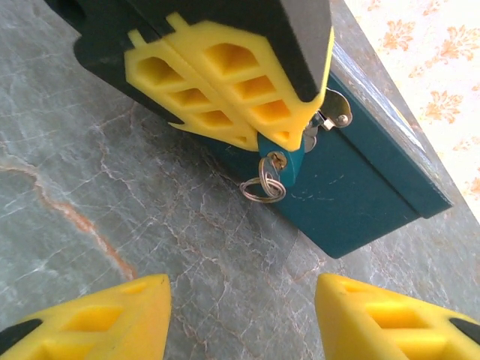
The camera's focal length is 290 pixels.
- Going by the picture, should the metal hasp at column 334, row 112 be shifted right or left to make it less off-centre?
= left
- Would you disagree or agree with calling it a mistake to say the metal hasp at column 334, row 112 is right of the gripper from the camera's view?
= disagree
